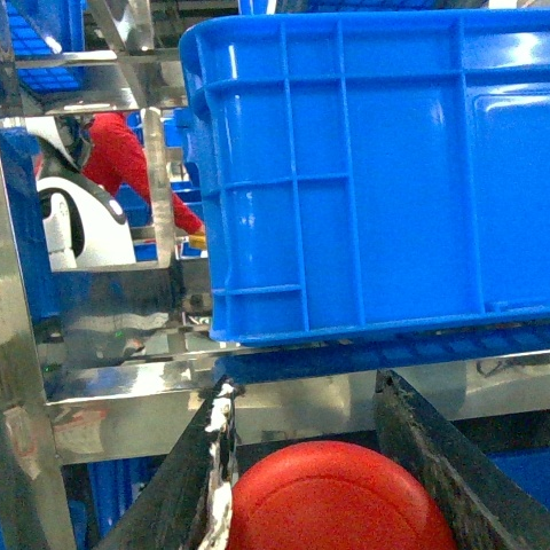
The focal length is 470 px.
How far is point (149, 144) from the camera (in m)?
0.90
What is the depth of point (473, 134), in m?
0.24
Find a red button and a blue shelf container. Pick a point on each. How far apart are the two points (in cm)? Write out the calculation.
Red button: at (331, 499), depth ≈ 7.0 cm
Blue shelf container: at (406, 172), depth ≈ 23.5 cm
Difference in the image plane ≈ 10.8 cm
Depth difference = 23.5 - 7.0 = 16.5 cm
Distance = sqrt(difference in the image plane^2 + depth difference^2) = sqrt(10.8^2 + 16.5^2) = 19.7 cm
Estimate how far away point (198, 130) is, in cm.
27.3
